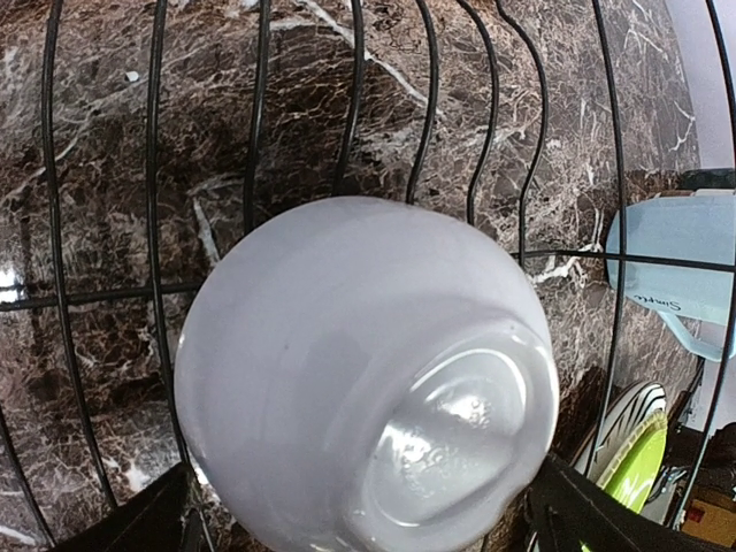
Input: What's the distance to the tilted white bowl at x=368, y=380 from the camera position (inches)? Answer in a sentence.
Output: From the viewpoint of this photo, the tilted white bowl at x=368, y=380 is 2.5 inches away.
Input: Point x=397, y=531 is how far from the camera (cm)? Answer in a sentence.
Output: The estimated depth of point x=397, y=531 from the camera is 6.9 centimeters.
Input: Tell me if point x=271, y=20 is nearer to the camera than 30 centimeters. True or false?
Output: True
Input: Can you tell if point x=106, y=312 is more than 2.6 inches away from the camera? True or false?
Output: True
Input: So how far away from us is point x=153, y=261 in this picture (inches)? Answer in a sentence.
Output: The depth of point x=153, y=261 is 4.3 inches.
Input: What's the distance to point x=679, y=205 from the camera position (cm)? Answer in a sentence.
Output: Point x=679, y=205 has a depth from the camera of 18.9 centimeters.
